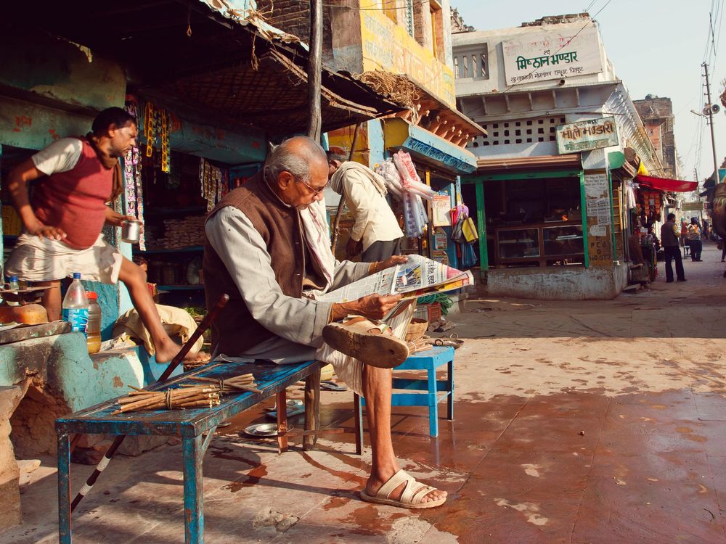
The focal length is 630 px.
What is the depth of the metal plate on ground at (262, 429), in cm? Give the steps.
Opposite edges: (242, 431), (277, 430)
Physical size ≈ 23.6 cm
Size in pixels = √((277 − 242)² + (431 − 430)²) = 35 px
Depth = focal length × physical size / size in pixels = 630 × 23.6 / 35 = 424.8 cm
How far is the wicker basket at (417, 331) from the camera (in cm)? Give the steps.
Opposite edges: (413, 318), (413, 341)
Physical size ≈ 16.7 cm
Size in pixels = 341 − 318 = 23 px
Depth = focal length × physical size / size in pixels = 630 × 16.7 / 23 = 457.4 cm
